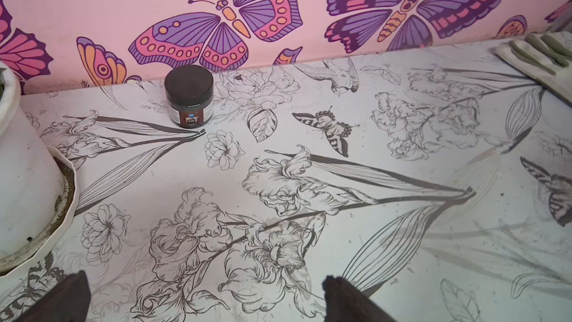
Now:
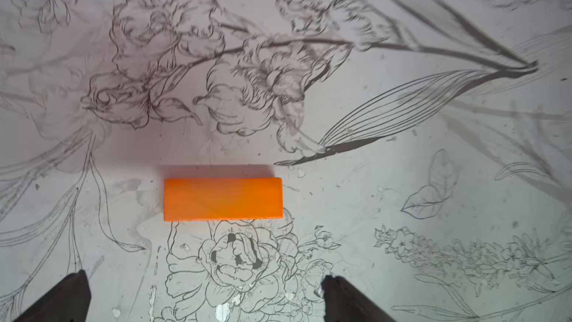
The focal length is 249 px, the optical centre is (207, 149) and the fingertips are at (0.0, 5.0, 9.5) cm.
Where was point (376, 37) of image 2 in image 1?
[339, 203]
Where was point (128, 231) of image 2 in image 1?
out of view
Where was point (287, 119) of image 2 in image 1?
[298, 285]
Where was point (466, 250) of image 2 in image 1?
out of view
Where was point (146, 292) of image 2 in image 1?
out of view
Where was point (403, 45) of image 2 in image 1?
[362, 202]
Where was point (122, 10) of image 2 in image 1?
[156, 231]
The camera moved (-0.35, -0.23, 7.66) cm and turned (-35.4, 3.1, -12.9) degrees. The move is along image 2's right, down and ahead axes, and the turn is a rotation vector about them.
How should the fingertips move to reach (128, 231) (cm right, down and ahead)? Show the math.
Match in image 1: out of view, so can't triangulate
Depth ≈ 19.0 cm
Right of the camera ≈ -6.0 cm
Down from the camera ≈ 5.9 cm
Offset = (right, down, depth) - fingertips = (-6.0, 5.9, 19.0) - (0.0, 5.0, 9.5) = (-6.0, 0.9, 9.5) cm
Between the fingers? no
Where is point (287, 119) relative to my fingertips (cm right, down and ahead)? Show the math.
Match in image 1: (298, 285)
Lens distortion: small, but non-square pixels can throw off triangulation
Depth ≈ 20.9 cm
Right of the camera ≈ 6.7 cm
Down from the camera ≈ -2.3 cm
Offset = (right, down, depth) - fingertips = (6.7, -2.3, 20.9) - (0.0, 5.0, 9.5) = (6.7, -7.3, 11.4) cm
Between the fingers? no
